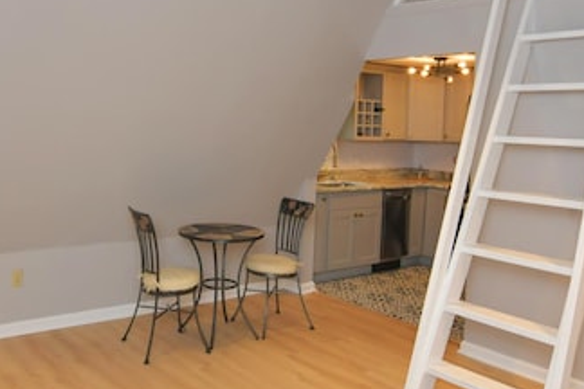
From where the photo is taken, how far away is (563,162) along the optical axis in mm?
3678

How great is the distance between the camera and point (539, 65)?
147 inches

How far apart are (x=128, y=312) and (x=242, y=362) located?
1.14 m

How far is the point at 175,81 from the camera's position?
3.66 metres

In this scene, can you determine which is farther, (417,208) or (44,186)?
(417,208)

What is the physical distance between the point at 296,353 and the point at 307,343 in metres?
0.22

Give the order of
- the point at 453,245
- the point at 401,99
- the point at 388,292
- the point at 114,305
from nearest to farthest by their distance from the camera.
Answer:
1. the point at 453,245
2. the point at 114,305
3. the point at 388,292
4. the point at 401,99

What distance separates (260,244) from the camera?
537 centimetres

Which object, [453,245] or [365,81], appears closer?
[453,245]

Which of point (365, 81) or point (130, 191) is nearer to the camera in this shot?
point (130, 191)

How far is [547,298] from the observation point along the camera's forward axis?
381cm

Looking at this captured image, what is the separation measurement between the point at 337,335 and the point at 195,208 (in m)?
1.34

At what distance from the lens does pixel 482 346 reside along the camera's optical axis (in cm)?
418

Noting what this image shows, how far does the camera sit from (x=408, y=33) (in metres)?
4.27

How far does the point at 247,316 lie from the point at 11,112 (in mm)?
2415

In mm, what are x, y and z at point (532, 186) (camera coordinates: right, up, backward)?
(1319, 60, -3797)

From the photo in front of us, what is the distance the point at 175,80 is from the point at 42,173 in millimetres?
991

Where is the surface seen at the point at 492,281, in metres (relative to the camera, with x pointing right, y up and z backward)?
(1.16, -0.50, -4.04)

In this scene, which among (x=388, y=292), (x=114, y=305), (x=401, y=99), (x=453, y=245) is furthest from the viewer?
(x=401, y=99)

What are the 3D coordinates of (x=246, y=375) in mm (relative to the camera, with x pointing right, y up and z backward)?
(-277, -1029, -3758)

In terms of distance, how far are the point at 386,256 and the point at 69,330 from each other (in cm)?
322

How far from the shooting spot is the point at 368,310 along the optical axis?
16.9ft

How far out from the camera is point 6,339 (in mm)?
4028
